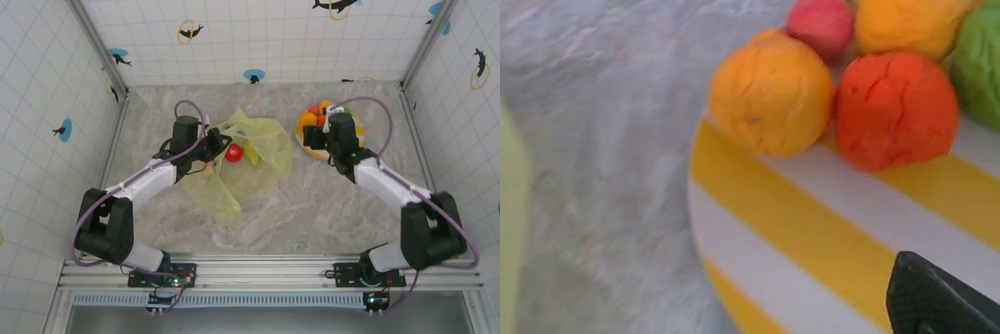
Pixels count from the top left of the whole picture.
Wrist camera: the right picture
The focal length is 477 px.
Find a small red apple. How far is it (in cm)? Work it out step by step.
Location: (822, 24)
Opposite edges: (795, 0), (851, 41)
Size in the image = sqrt((851 - 795)^2 + (41 - 0)^2) = 69 px
True size: about 4.1 cm
Depth = focal length * true size / size in the image = 477 * 4.1 / 69 = 28.3 cm
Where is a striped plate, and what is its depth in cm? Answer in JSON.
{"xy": [835, 239], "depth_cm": 24.2}
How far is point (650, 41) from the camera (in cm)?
35.4
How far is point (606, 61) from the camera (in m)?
0.354
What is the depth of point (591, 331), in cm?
25.1
